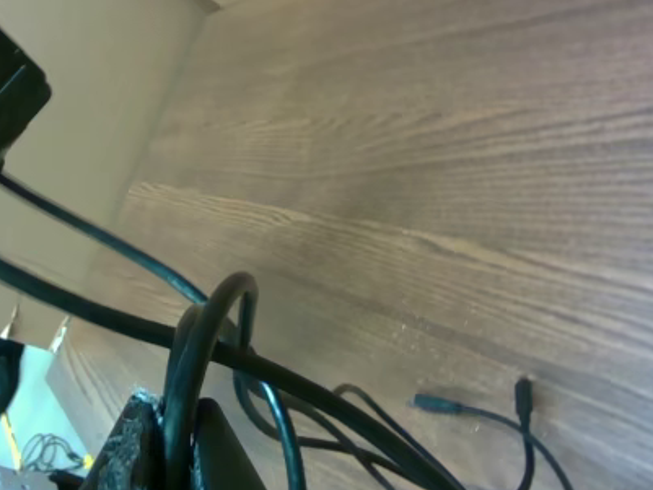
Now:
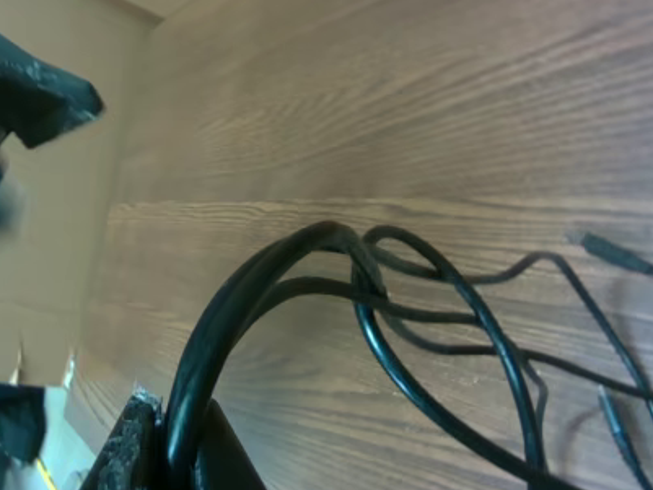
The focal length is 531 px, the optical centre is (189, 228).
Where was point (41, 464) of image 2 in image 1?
[6, 419]
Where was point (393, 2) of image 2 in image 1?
[464, 38]
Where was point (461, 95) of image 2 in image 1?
[518, 145]
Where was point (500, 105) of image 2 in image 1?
[557, 162]
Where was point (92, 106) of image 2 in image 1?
moved
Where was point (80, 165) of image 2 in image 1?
[110, 136]
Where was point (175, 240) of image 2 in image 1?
[192, 229]
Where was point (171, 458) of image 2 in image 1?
on the gripper
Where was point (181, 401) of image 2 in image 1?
on the gripper
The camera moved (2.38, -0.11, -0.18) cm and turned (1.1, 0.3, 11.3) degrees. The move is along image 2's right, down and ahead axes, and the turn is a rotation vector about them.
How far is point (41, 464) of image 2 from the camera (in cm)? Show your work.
Same point in image 1: (6, 419)
Lens distortion: small
Without the rotation = (6, 419) rotated by (-1.1, -0.3, -11.3) degrees = (44, 464)
Shift in x = 44 - 41 = 3 px, too small to triangulate
Estimated depth ≈ 320.9 cm
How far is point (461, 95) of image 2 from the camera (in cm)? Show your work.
Same point in image 1: (518, 145)
Lens distortion: small
Without the rotation = (518, 145) rotated by (-1.1, -0.3, -11.3) degrees = (491, 94)
Shift in x = 491 - 461 = 30 px
Pixels from centre = 491 - 189 = 302 px
Depth = (focal length * move right - pixels from centre * move ahead) / shift = (531 * 2.38 - 302 * (-0.18)) / 30 = (1263.78 - (-54.36)) / 30 = 1318.14 / 30 = 43.9 cm
